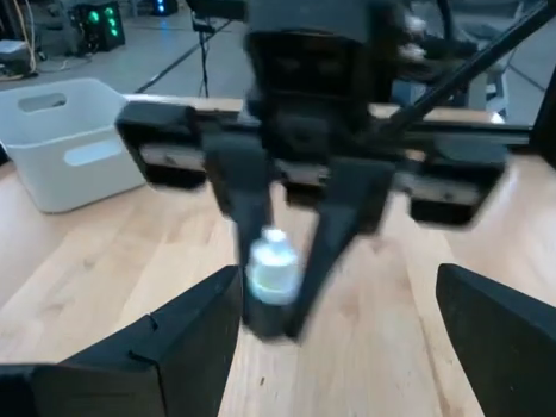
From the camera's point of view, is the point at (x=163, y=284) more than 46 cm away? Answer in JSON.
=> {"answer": false}
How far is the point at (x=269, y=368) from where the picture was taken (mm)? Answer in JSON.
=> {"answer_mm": 264}
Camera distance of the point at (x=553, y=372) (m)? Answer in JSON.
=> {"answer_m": 0.061}
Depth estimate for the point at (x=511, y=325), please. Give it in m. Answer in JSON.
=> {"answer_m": 0.071}
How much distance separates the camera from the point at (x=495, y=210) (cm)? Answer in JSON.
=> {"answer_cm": 41.3}
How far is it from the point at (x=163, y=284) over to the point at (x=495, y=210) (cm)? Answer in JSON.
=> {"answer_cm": 35.4}
